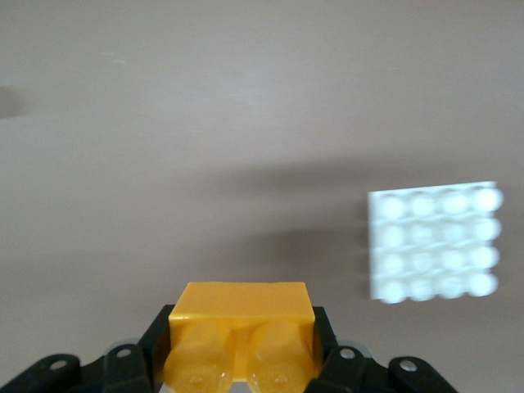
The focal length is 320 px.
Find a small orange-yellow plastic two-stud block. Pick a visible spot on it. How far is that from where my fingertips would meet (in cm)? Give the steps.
Where the fingertips would meet: pixel (244, 320), depth ≈ 16.4 cm
Small orange-yellow plastic two-stud block: pixel (237, 331), depth ≈ 13.2 cm
Ahead = object depth - fingertip depth = 13.2 - 16.4 = -3.2 cm
Right of the fingertips ≈ -0.1 cm
Down from the fingertips ≈ -0.7 cm
Distance = sqrt(ahead^2 + right^2 + down^2) = sqrt((-3.2)^2 + (-0.1)^2 + (-0.7)^2) = 3.3 cm
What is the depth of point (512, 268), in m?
0.356
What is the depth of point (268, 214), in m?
0.347
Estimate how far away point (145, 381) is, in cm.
9.2
